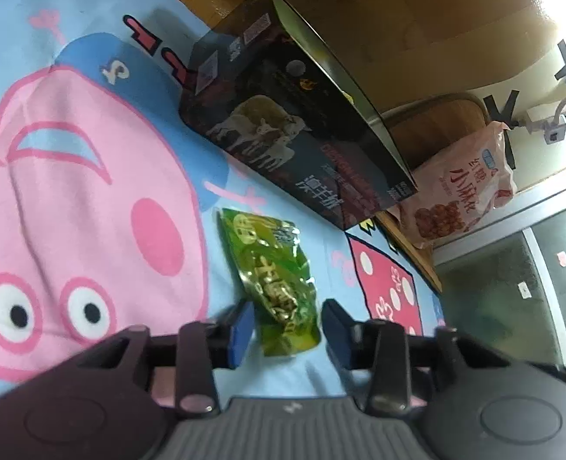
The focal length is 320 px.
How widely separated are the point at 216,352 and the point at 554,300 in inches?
27.88

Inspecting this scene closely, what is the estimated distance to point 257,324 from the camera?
15.3 cm

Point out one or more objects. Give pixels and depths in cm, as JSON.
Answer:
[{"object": "blue cartoon mat", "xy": [46, 64], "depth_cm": 10.6}, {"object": "green snack packet", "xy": [274, 277], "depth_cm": 16.3}, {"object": "dark open box", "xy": [298, 142], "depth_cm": 20.5}, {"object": "wooden seat", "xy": [436, 125], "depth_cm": 42.7}, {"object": "pink snack bag", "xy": [462, 190], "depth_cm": 42.5}]

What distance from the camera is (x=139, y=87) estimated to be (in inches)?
6.21

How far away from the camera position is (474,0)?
23.6 cm

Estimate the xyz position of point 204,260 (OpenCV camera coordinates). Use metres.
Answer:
(-0.038, 0.015, 0.152)

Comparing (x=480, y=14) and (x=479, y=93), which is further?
(x=479, y=93)

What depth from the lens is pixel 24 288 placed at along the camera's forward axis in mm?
79

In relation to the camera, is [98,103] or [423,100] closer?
[98,103]

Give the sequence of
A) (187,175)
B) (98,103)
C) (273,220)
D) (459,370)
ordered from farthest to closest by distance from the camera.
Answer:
(273,220), (187,175), (98,103), (459,370)

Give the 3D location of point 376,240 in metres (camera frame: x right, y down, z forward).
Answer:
(0.113, 0.012, 0.379)

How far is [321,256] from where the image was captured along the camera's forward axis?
0.250 m

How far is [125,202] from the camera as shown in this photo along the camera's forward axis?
0.127 m

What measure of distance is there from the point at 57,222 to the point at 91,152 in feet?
0.122

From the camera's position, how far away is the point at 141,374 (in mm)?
72

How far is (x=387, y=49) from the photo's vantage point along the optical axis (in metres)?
0.324

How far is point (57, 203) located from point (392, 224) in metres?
0.426

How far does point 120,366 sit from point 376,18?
37.4cm
